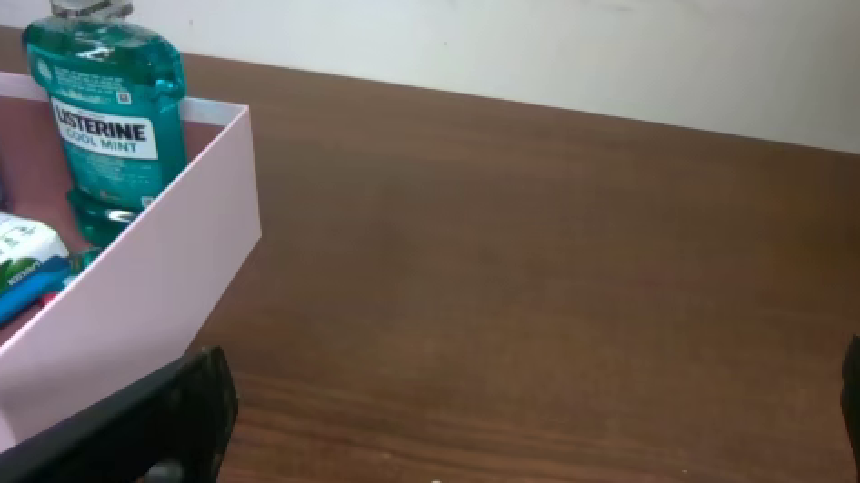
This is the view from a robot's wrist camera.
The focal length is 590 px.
camera to the mouthwash bottle at (104, 64) distance pls
[m] Format: JSON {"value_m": 0.282}
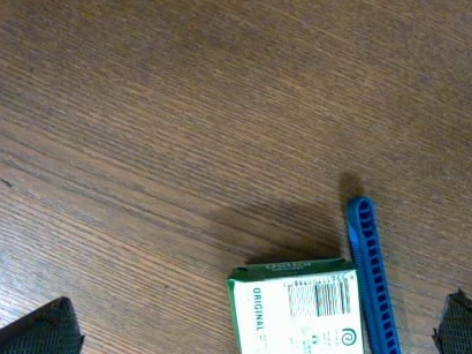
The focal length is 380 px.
camera to the green-and-white Dettol carton at (296, 310) distance pls
[m] Format: JSON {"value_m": 0.155}
